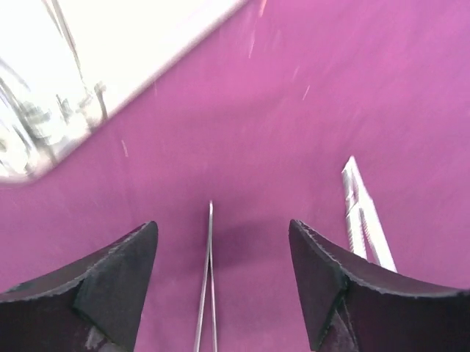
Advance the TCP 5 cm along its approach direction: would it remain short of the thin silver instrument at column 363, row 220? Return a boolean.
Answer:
False
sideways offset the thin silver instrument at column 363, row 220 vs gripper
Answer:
Around 9.9 cm right.
